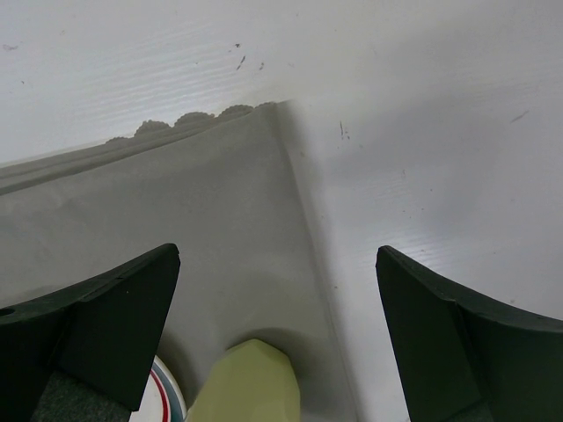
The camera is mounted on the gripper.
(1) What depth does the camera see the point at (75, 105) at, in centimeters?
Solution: approx. 25.8 cm
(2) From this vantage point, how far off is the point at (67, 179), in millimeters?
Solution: approx. 249 mm
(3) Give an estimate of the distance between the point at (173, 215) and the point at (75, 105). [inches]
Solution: approx. 4.4 in
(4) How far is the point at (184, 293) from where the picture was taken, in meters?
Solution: approx. 0.283 m
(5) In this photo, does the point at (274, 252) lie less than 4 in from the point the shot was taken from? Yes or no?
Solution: no
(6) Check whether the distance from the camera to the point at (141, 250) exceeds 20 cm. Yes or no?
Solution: yes
